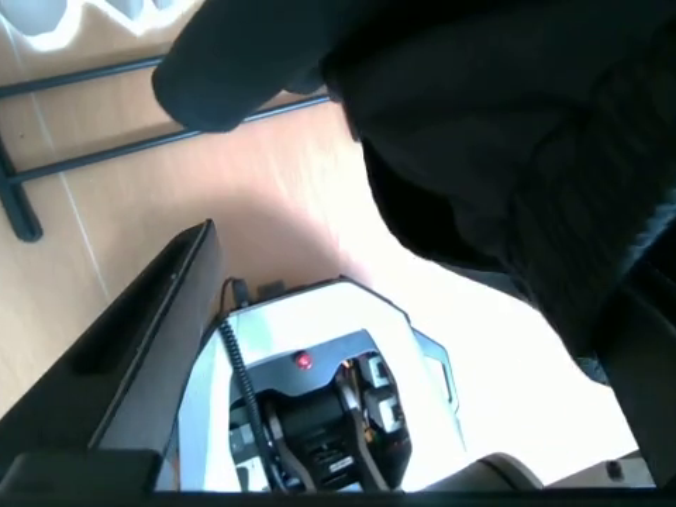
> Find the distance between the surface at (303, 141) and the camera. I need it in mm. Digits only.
1111
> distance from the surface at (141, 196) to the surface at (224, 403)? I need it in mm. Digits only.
487
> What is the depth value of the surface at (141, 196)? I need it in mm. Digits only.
1007
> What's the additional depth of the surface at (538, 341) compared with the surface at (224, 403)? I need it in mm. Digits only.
504
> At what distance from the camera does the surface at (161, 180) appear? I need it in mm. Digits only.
1019
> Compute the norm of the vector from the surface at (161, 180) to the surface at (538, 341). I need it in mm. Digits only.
1086
